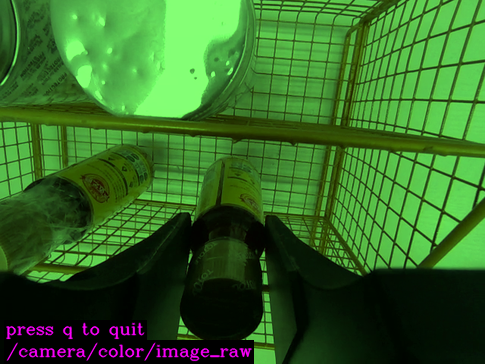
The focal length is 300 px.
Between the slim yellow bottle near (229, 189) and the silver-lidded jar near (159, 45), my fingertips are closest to the slim yellow bottle.
